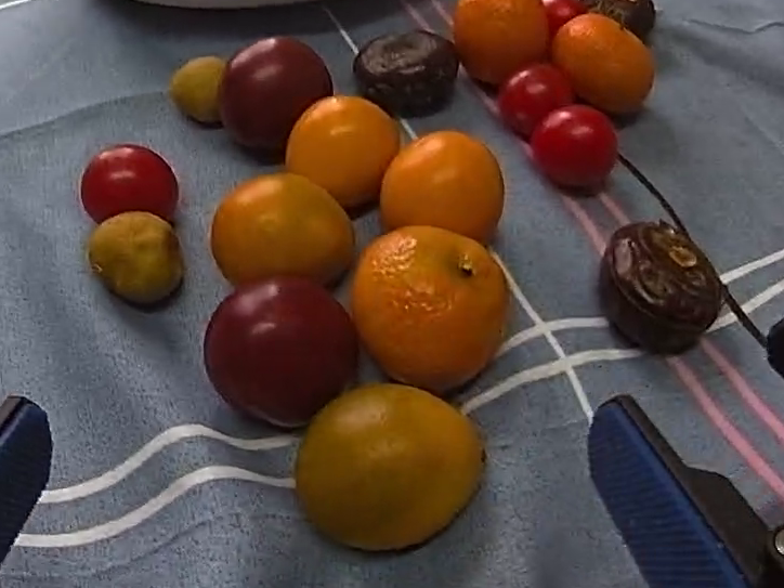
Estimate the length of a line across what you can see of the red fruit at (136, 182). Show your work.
Physical size ≈ 3.2 cm
Endpoints: (80, 184), (176, 182)
Size in pixels = sqrt((176 - 80)^2 + (184 - 182)^2) = 96 px
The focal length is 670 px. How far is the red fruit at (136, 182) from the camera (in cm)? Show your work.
Depth = focal length * physical size / size in pixels = 670 * 3.2 / 96 = 22.3 cm
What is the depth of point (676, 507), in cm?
7.6
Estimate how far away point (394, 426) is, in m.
0.14
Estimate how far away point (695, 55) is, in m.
0.28
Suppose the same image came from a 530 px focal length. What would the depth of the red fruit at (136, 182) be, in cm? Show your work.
Depth = focal length * physical size / size in pixels = 530 * 3.2 / 96 = 17.7 cm
